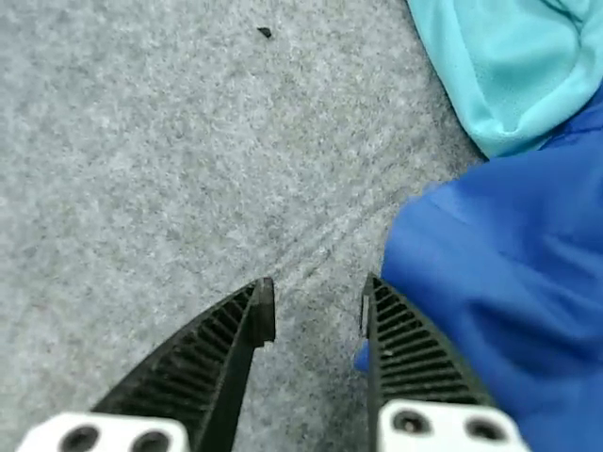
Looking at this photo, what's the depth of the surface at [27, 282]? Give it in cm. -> 14.6
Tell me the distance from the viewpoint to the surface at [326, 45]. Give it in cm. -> 16.5
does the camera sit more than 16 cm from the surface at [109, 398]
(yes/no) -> No.
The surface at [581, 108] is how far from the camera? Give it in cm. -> 14.4
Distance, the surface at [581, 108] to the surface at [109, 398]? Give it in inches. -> 6.4
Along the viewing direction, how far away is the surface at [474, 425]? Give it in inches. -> 2.9
